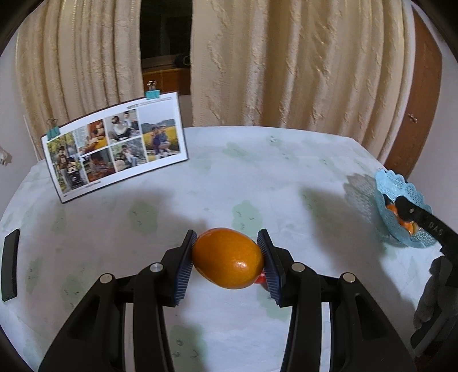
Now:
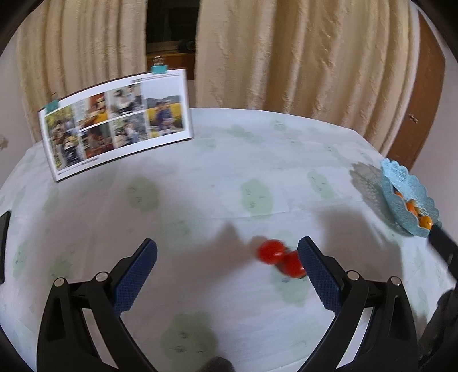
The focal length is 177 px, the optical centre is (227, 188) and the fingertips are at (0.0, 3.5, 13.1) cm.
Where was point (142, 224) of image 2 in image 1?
[144, 246]
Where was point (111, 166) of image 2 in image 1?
[112, 189]
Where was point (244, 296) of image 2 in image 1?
[234, 311]
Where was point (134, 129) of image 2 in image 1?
[132, 154]
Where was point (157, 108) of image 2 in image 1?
[152, 133]
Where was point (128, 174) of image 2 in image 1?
[129, 197]
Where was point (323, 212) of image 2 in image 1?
[312, 230]
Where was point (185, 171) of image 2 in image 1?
[181, 194]
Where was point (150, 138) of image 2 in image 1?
[148, 162]
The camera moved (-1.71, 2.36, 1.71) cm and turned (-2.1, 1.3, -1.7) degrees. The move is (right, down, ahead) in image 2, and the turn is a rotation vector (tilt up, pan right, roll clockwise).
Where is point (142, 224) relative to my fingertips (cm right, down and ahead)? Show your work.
Match in image 1: (144, 246)
Lens distortion: too large to triangulate
Depth by eye ~ 18.8 cm
Right of the camera ~ -9.9 cm
Down from the camera ~ 4.1 cm
Offset = (right, down, depth) - fingertips = (-9.9, 4.1, 18.8) - (0.0, 3.5, 13.1) = (-9.9, 0.6, 5.7) cm
Between the fingers? no
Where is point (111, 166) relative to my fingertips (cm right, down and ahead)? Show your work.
Match in image 1: (112, 189)
Lens distortion: too large to triangulate
Depth by eye ~ 25.9 cm
Right of the camera ~ -20.3 cm
Down from the camera ~ -3.9 cm
Offset = (right, down, depth) - fingertips = (-20.3, -3.9, 25.9) - (0.0, 3.5, 13.1) = (-20.3, -7.4, 12.8) cm
Between the fingers? no
